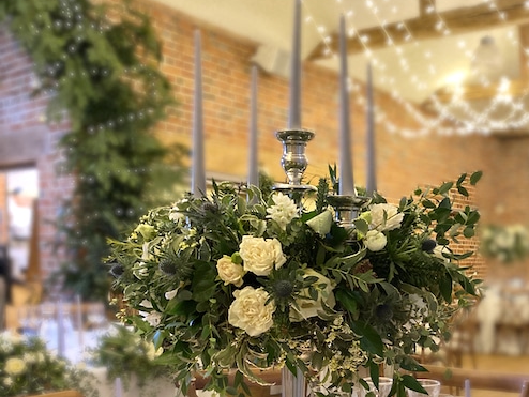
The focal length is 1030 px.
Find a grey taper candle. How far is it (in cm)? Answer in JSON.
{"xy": [344, 120], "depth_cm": 149.5}
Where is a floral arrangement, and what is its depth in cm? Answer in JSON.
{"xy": [298, 283], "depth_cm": 130.1}
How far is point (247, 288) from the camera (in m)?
1.301
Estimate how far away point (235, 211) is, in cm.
138.1
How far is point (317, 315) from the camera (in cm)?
133.1
